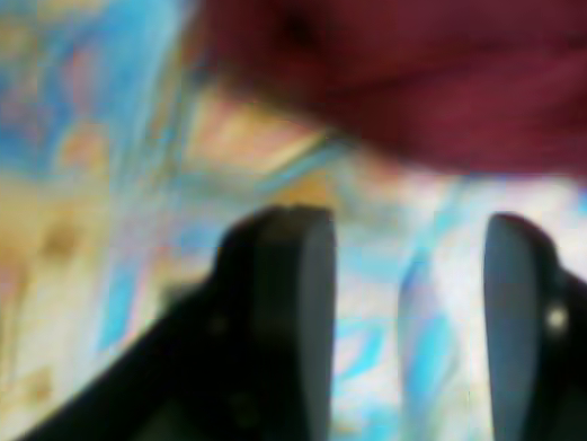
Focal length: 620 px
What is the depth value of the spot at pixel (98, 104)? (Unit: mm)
Approx. 153 mm

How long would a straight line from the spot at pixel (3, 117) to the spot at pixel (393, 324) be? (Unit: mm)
Approx. 100 mm

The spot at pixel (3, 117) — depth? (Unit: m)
Approx. 0.154 m

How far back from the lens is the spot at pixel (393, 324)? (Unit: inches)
Approx. 5.9 in

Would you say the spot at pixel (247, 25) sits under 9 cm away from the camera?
No

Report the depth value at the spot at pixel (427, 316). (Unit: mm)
Approx. 149 mm

